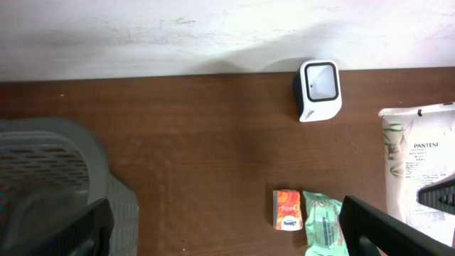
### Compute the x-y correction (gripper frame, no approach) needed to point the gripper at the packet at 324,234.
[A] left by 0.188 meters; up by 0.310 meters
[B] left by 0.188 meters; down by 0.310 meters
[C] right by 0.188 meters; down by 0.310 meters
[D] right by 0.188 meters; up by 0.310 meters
C

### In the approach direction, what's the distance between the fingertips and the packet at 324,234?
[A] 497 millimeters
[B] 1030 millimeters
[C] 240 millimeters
C

